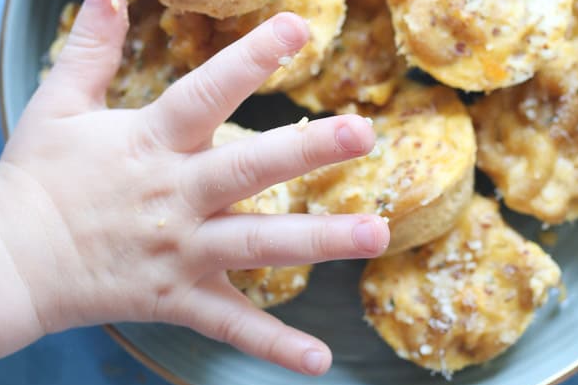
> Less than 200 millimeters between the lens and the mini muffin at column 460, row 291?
no
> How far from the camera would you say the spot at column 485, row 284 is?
Roughly 378 millimeters.
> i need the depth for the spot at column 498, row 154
380 millimeters, roughly.
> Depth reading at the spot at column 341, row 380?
I'd estimate 393 millimeters.
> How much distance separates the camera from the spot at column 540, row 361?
That's 385 millimeters.
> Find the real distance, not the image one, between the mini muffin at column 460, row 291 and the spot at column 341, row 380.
Just about 40 millimeters.
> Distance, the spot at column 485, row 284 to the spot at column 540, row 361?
~26 millimeters
